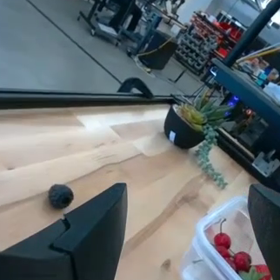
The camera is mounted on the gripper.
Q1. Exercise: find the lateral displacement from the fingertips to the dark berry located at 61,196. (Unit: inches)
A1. 4.4 inches to the left.

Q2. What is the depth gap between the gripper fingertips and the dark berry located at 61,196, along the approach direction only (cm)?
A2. Approximately 14.8 centimeters.

